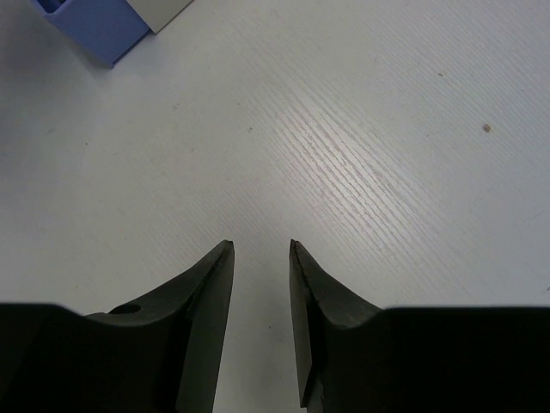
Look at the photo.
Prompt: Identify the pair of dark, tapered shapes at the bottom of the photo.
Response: Gripper fingers

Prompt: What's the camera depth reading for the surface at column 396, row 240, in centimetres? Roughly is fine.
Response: 27 cm.

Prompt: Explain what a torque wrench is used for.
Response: A torque wrench is used to tighten a bolt or nut to a specific torque.

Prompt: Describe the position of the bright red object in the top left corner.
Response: The object in the top left corner is blue, not red.

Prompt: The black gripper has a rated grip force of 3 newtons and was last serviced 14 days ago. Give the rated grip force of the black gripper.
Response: 3 newtons

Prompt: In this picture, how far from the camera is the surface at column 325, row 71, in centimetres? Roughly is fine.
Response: 28 cm.

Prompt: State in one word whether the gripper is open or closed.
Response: Open

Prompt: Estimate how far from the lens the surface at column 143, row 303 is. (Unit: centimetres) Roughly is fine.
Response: 8 cm.

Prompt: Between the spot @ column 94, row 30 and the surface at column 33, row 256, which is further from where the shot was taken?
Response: The surface at column 33, row 256.

